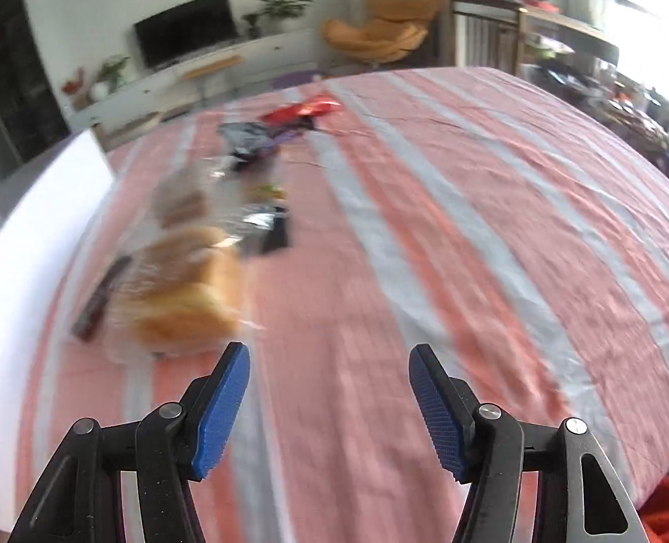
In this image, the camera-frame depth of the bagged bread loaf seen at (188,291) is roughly 6.4 in.
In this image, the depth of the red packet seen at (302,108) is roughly 14.0 in.
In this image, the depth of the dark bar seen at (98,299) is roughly 8.5 in.
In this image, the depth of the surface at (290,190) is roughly 11.6 in.
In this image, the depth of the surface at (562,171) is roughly 11.0 in.
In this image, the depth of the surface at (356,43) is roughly 58.5 in.
